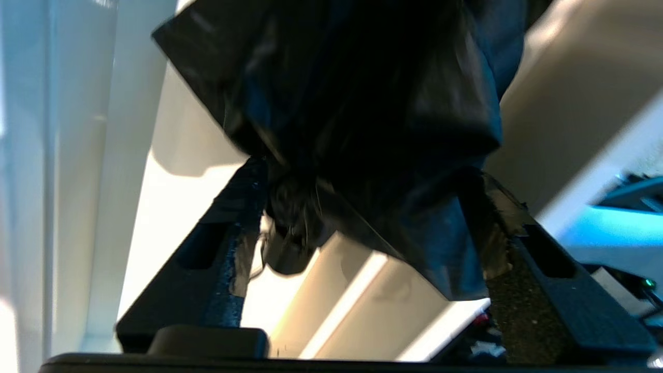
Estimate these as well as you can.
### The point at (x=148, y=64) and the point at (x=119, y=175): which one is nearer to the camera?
The nearer one is the point at (x=148, y=64).

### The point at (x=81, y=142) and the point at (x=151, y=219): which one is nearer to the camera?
The nearer one is the point at (x=81, y=142).

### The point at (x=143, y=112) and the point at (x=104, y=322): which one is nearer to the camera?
The nearer one is the point at (x=143, y=112).

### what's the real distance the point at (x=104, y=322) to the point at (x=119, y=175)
Somewhere around 0.180 m.

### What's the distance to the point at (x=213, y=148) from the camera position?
Maybe 0.234 m.

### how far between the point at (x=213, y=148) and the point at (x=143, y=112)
About 0.048 m apart.

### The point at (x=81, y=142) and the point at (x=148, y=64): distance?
Close to 0.070 m.

